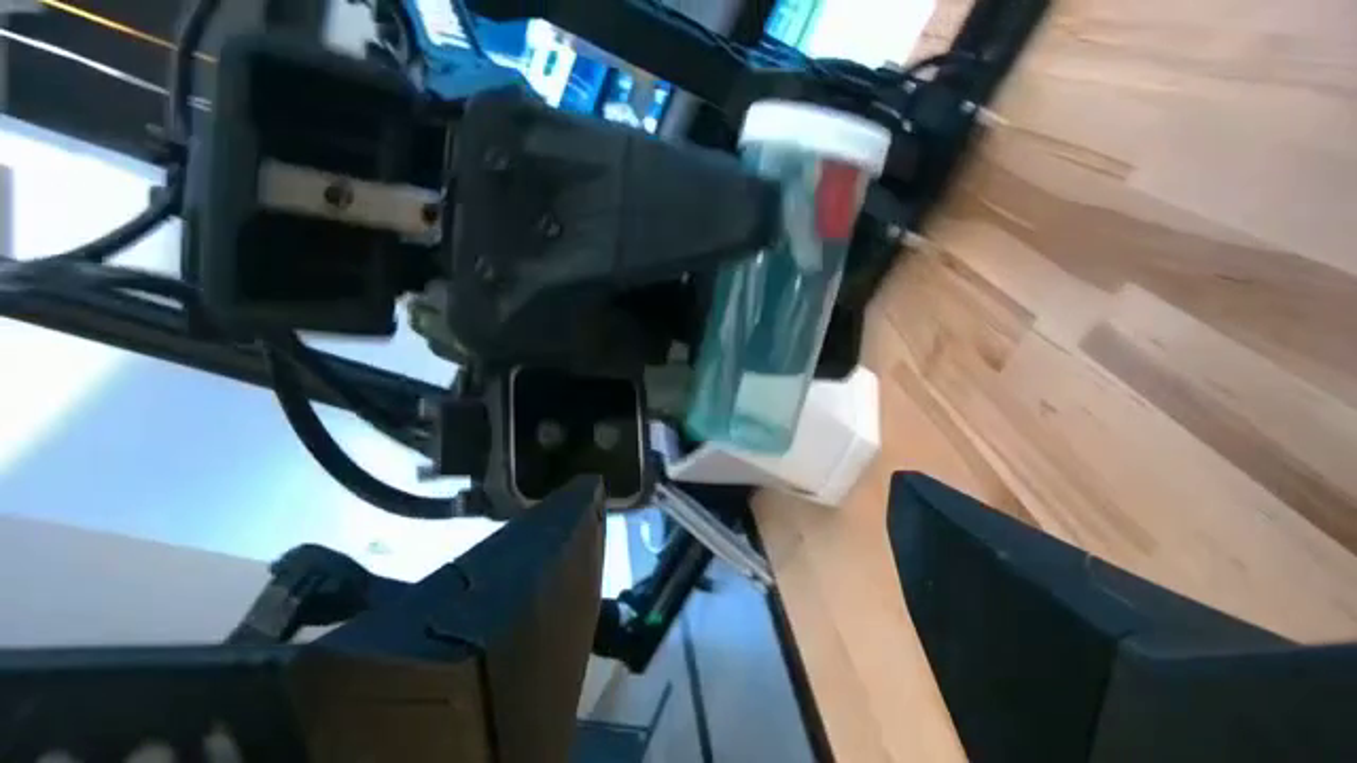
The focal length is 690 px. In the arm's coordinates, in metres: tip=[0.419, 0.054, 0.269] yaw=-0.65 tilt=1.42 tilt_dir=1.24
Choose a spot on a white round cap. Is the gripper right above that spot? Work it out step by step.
White round cap: pixel (840, 136)
Going straight down, the gripper lands: right of the picture
Offset right in the picture ≈ 0.032 m (measured in the arm's xy plane; from this camera angle, the point appears left of the landing spot)
Offset up in the picture ≈ 0.086 m
Picture right, in the arm's axes = (cos(yaw), sin(yaw)) = (cos(-0.65), sin(-0.65)) = (0.796, -0.605)
Picture up, in the arm's axes = (-sin(yaw), cos(yaw)) = (0.605, 0.796)
Move = offset right × picture right + offset up × picture up = 0.032 × (0.796, -0.605) + 0.086 × (0.605, 0.796) = (0.078, 0.049) m
New position = tip + move = (0.419, 0.054) + (0.078, 0.049) = (0.497, 0.103) m
Distance to move = √(0.078² + 0.049²) = 0.092 m
Lined up (within 0.02 m)? 0.092 ≥ 0.02, so no
